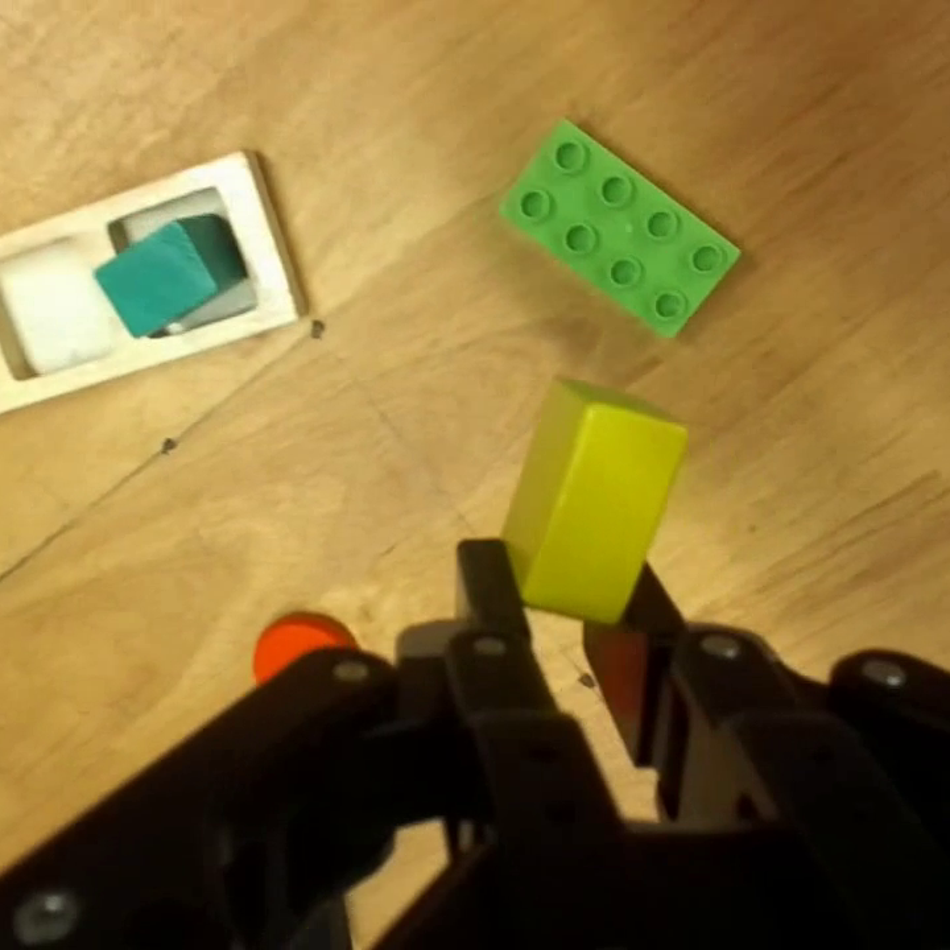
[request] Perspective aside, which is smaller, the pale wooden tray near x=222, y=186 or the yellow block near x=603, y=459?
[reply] The yellow block.
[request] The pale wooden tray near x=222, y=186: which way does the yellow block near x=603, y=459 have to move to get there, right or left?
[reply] Left.
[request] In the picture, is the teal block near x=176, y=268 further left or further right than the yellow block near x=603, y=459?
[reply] Left.
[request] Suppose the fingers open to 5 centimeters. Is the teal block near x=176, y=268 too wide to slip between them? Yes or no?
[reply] No.
